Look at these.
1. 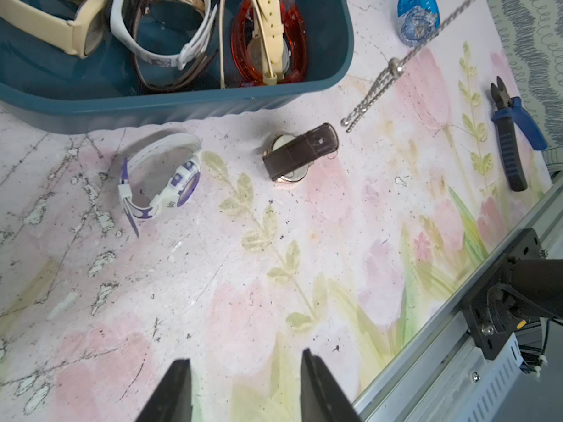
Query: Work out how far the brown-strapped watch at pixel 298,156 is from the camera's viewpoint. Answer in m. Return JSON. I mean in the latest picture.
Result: {"result_m": 0.232}
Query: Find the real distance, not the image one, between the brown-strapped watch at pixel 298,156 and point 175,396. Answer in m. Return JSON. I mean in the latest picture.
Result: {"result_m": 0.180}
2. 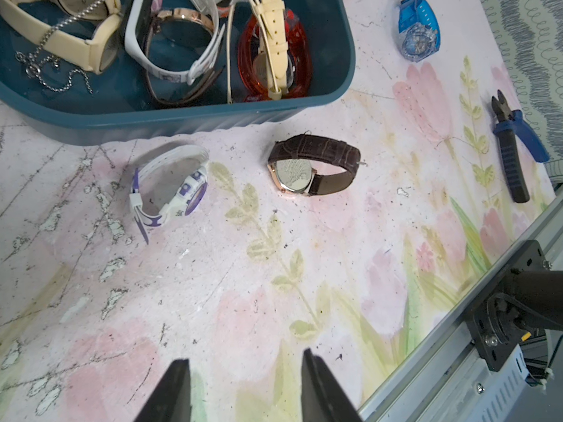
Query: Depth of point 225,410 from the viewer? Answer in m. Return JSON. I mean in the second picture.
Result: {"result_m": 0.217}
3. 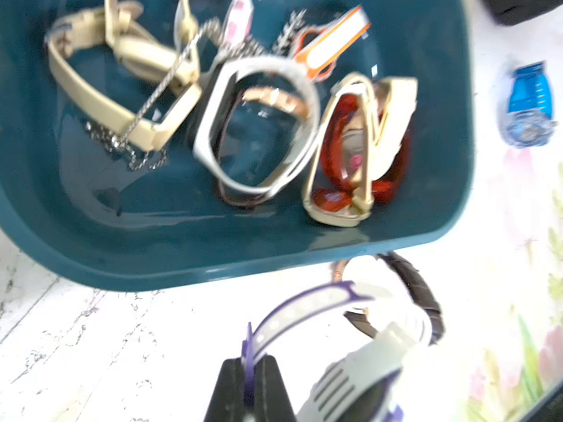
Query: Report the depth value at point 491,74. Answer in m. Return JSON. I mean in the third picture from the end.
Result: {"result_m": 0.496}
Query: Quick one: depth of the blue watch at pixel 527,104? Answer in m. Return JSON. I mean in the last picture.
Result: {"result_m": 0.321}
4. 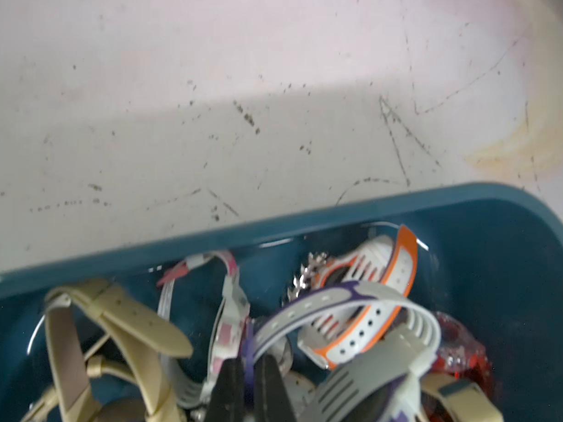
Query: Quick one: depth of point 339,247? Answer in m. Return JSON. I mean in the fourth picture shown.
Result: {"result_m": 0.167}
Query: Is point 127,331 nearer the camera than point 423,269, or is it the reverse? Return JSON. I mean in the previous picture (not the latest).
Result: {"result": "point 127,331"}
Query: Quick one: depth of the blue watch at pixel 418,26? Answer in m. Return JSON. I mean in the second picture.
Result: {"result_m": 0.366}
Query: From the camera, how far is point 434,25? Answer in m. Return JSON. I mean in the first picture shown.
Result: {"result_m": 0.363}
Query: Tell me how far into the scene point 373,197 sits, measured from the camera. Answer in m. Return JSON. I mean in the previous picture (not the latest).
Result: {"result_m": 0.223}
